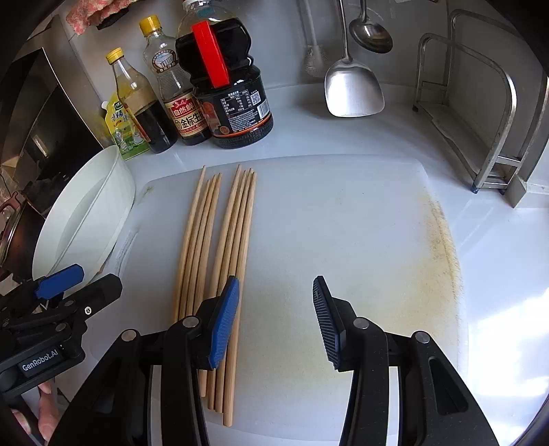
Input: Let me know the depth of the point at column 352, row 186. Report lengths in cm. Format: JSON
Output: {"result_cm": 19.7}
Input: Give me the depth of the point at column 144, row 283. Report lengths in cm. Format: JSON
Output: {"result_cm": 18.7}
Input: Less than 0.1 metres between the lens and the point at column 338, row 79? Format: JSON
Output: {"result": false}
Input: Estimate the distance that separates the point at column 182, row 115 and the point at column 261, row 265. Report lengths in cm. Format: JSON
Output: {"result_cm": 28.0}
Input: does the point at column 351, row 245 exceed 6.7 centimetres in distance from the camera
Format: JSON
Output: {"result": true}
